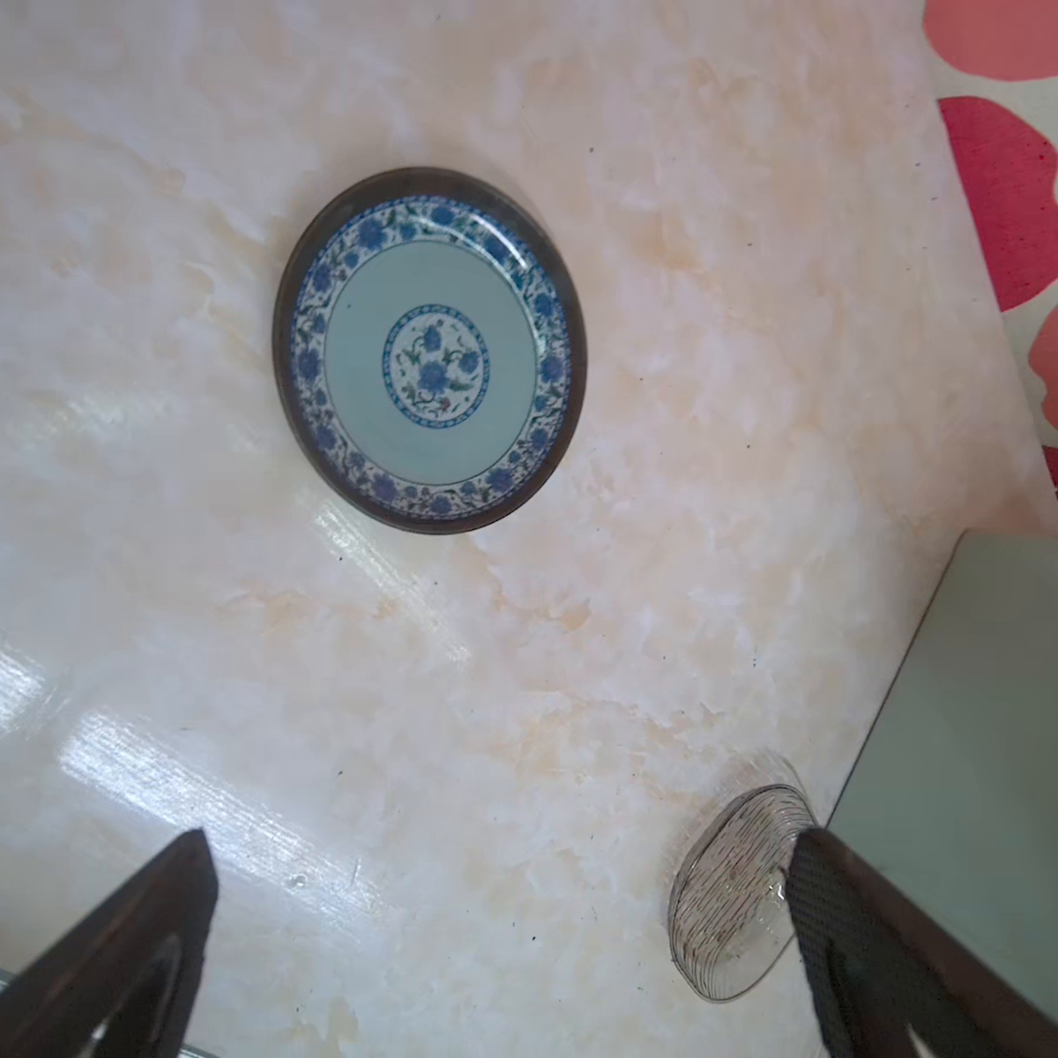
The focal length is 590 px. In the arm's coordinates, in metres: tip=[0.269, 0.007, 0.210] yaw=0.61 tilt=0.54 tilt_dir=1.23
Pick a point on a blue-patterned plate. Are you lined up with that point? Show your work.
Blue-patterned plate: at (426, 332)
Where the gripper would land: (304, 568)
Error right in the image ~ 0.060 m
Error up in the image ~ 0.102 m
Image right, in the arm's axes = (cos(yaw), sin(yaw)) = (cos(0.61), sin(0.61)) = (0.820, 0.573)
Image up, in the arm's axes = (-sin(yaw), cos(yaw)) = (-0.573, 0.820)
Move = error right * image right + error up * image up = 0.060 * (0.820, 0.573) + 0.102 * (-0.573, 0.820) = (-0.009, 0.118) m
Target = tip + move = (0.269, 0.007) + (-0.009, 0.118) = (0.260, 0.125) m
Length of the move = sqrt((-0.009)**2 + 0.118**2) = 0.118 m
Lined up (within 0.02 m)? 0.118 >= 0.02, so no
